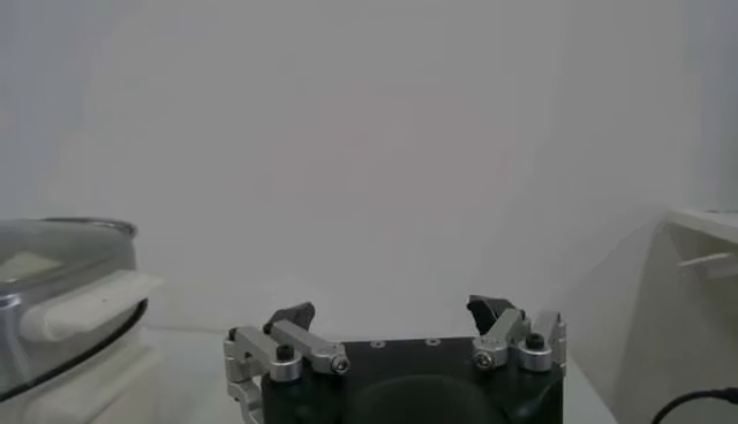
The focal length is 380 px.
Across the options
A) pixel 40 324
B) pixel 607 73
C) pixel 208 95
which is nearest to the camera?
pixel 40 324

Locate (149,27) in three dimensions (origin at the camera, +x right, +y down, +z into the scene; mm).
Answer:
(-315, -266, 533)

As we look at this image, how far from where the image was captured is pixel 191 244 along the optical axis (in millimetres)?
586

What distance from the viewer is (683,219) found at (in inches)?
18.86

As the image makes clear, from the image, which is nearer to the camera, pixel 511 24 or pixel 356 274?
pixel 511 24

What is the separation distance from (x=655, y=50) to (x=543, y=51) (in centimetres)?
13.5

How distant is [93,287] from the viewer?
0.284 metres

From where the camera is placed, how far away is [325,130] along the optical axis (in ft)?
1.747

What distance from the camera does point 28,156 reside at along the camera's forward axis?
1.929 ft

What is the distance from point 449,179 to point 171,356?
18.53 inches

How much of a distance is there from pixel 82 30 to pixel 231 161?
11.17 inches

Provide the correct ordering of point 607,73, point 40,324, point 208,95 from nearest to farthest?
point 40,324
point 607,73
point 208,95

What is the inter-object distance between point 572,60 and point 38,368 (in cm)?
61.1

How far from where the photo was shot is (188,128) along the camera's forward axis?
552 millimetres

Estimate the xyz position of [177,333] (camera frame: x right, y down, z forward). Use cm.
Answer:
(-31.4, 18.7, 60.8)

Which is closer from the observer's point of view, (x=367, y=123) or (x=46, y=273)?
(x=46, y=273)

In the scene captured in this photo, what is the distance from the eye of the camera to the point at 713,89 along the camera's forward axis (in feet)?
1.557

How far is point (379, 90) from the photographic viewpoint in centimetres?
51.5

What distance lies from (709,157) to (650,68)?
0.140m

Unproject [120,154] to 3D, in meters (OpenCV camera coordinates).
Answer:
(-0.380, -0.092, 0.570)

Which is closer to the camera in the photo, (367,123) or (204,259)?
(367,123)

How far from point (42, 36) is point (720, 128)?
939 millimetres

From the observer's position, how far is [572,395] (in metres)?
0.457
